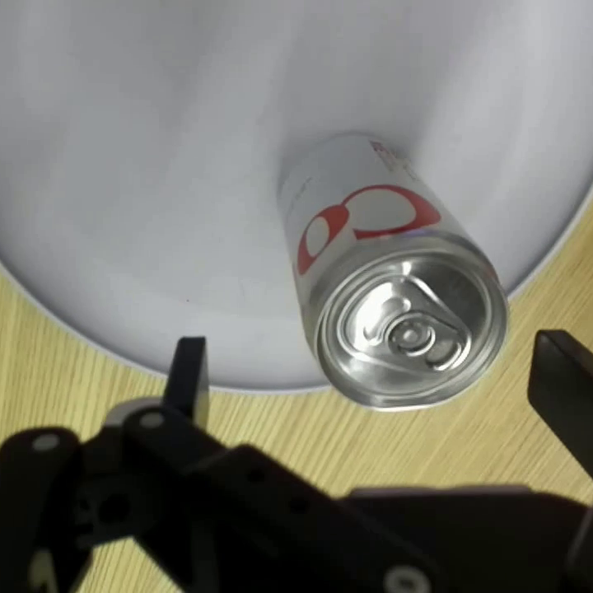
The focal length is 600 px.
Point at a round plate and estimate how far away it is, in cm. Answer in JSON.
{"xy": [121, 114], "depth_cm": 23.8}
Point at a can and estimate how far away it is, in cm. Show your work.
Position in the image: (403, 301)
Endpoints: (306, 336), (453, 216)
Size in the image = √((453 - 306)² + (336 - 216)²) = 190 px
True size ≈ 5.3 cm
Depth = focal length · true size / size in the image = 600 · 5.3 / 190 = 16.7 cm
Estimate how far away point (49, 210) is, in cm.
25.6
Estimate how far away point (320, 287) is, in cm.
16.4
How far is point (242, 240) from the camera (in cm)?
26.6
